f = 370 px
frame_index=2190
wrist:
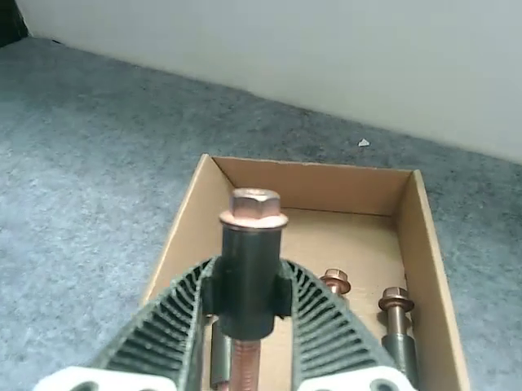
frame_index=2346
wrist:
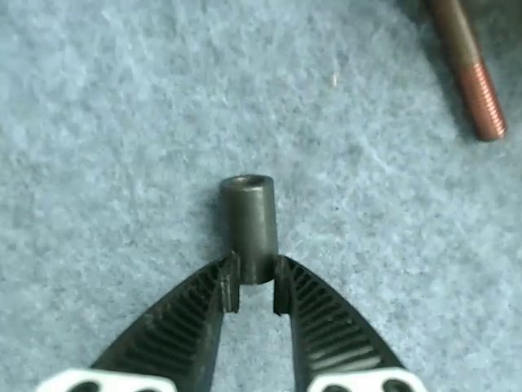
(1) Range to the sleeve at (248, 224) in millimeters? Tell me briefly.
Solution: 117 mm.
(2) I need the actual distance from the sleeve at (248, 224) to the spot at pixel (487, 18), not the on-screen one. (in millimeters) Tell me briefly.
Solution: Straight line: 104 mm.
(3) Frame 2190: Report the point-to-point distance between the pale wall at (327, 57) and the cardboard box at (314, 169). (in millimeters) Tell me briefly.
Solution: It comes to 151 mm.
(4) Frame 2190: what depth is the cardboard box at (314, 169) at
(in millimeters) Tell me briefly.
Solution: Roughly 262 mm.
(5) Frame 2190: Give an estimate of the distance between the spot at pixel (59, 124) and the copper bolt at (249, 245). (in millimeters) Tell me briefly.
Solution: Roughly 379 mm.
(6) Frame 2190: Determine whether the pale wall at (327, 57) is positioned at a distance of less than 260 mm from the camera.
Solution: no
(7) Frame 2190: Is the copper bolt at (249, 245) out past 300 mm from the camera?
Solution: no
